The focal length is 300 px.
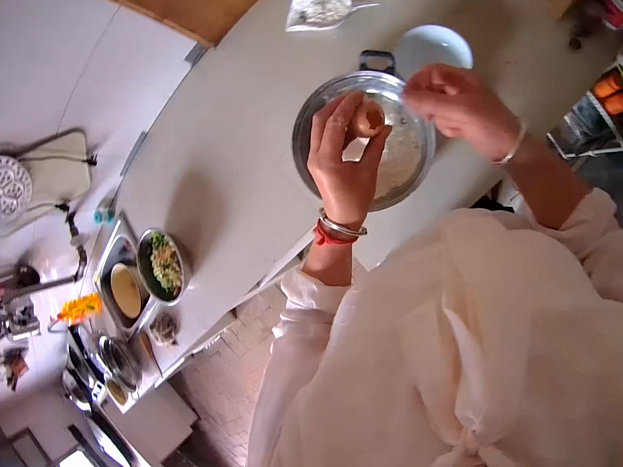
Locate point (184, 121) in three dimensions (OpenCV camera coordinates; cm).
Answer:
(-38.3, -32.1, 79.0)

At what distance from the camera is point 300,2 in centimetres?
58.4

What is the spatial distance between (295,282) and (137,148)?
82.1 cm

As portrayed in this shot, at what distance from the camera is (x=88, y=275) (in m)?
1.195

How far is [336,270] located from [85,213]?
100.4cm

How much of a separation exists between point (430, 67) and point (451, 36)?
30.1cm

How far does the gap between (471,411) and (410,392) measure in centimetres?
5.7

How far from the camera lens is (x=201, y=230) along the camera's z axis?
0.834 meters

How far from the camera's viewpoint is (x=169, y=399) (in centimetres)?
197.9

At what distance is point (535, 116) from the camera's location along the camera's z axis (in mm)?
476

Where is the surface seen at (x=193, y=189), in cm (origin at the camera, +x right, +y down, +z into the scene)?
(-34.3, -12.2, 82.0)

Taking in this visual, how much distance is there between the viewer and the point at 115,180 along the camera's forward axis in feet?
2.945

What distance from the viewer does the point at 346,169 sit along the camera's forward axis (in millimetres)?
297

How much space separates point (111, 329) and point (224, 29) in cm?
128.4

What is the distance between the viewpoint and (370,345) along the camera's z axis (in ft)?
0.734

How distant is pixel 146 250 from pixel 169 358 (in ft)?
1.385

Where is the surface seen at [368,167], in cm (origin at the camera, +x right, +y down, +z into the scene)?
(5.9, -6.9, 30.4)

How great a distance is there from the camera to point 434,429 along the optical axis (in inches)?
5.82
